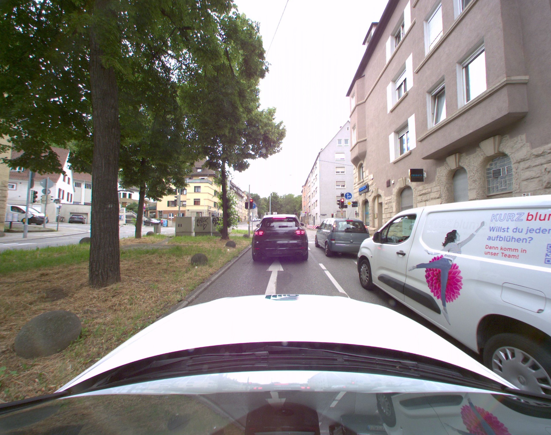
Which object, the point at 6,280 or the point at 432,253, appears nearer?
the point at 432,253

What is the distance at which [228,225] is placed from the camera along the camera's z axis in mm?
12142

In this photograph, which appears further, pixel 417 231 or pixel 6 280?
pixel 6 280

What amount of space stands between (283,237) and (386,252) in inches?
139

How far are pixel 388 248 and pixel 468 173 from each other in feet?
21.6

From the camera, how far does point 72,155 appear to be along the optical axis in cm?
502

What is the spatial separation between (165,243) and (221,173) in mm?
4856

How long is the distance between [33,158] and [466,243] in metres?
7.68

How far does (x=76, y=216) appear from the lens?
32932 millimetres

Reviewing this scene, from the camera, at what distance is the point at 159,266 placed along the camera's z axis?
5346mm

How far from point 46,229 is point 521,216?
28.3m

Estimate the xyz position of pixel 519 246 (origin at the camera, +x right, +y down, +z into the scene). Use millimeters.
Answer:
(2029, 254, 1741)

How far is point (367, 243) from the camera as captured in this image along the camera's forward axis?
15.0 ft

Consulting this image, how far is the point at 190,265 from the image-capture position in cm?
584

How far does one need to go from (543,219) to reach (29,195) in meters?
21.8

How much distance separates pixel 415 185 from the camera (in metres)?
10.5

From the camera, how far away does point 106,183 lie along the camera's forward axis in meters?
3.83

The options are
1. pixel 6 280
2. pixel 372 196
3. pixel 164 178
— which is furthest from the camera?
pixel 372 196

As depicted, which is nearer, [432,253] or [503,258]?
[503,258]

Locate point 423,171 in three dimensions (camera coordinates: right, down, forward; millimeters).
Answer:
(6939, -2110, 9907)

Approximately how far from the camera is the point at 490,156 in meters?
6.82

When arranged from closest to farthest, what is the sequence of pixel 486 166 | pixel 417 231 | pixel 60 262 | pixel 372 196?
pixel 417 231, pixel 60 262, pixel 486 166, pixel 372 196

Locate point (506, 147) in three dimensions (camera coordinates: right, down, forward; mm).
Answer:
(6821, -2045, 6185)
